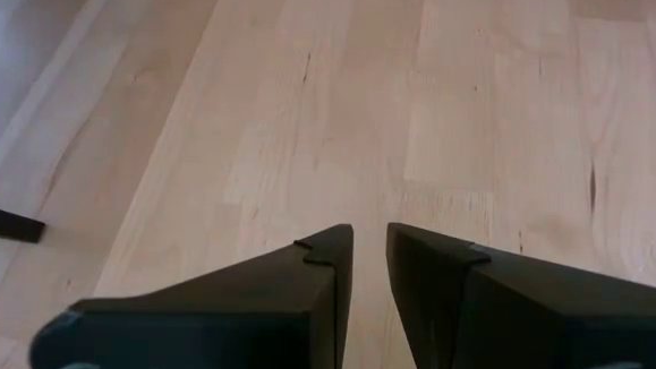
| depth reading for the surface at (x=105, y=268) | 171mm |
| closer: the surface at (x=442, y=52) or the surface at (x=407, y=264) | the surface at (x=407, y=264) |
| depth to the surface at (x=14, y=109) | 212mm |
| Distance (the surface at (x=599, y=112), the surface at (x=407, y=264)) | 189mm |
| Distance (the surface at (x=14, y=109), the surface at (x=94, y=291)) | 127mm |
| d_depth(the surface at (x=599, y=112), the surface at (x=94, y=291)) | 37mm |
